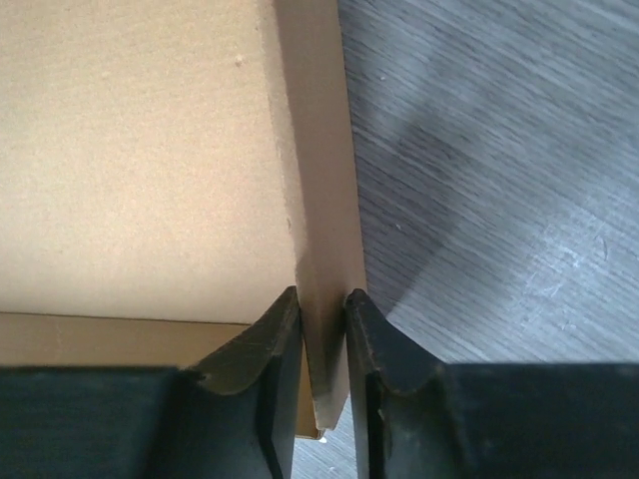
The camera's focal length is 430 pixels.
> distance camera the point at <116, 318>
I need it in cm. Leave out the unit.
23.8
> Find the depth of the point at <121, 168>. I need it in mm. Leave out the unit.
198
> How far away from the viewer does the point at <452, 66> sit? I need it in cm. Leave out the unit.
14.2
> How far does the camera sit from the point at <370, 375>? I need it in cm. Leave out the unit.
7.7
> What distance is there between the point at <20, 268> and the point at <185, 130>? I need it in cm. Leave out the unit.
15.1
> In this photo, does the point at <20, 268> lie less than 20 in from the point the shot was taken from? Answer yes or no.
Yes.
